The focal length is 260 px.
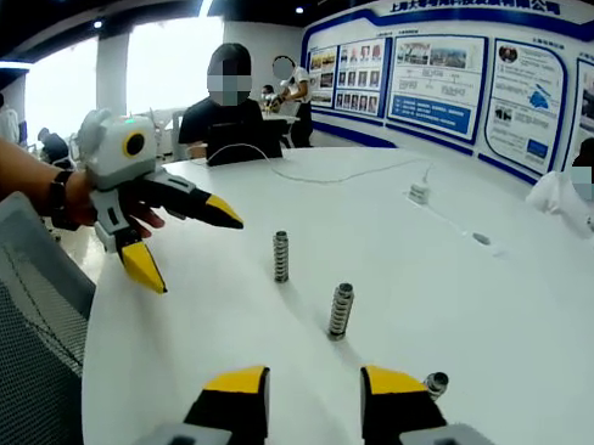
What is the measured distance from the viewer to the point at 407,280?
0.28m

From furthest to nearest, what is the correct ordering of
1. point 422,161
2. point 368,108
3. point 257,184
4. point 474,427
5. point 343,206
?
point 368,108, point 422,161, point 257,184, point 343,206, point 474,427

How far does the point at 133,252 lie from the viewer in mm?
171

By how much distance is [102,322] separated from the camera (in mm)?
198

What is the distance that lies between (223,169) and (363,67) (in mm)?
3137

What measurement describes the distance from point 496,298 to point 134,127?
0.45 m

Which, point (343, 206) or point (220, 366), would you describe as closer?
point (220, 366)

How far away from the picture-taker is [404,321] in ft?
0.73

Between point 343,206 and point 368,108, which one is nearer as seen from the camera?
point 343,206

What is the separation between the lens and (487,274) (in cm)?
29.1

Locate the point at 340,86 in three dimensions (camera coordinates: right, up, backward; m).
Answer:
(0.607, 2.060, -3.448)

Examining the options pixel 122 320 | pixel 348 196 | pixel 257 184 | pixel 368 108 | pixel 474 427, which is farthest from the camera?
pixel 368 108

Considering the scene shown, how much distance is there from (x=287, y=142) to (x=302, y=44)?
322.6cm

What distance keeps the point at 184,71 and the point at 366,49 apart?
117.76 inches

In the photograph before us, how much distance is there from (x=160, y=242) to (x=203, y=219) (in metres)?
0.13

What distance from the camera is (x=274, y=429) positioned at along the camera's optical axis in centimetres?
13.1

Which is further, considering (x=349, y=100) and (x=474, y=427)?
(x=349, y=100)

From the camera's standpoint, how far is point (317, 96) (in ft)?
13.44

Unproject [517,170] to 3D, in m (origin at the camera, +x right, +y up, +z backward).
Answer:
(1.737, 0.476, -1.458)

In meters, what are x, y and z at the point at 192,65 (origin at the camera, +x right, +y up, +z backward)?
(-1.847, 2.790, -3.619)

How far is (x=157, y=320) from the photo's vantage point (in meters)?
0.21

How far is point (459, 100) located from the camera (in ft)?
5.93

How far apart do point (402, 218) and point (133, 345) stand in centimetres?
44.0
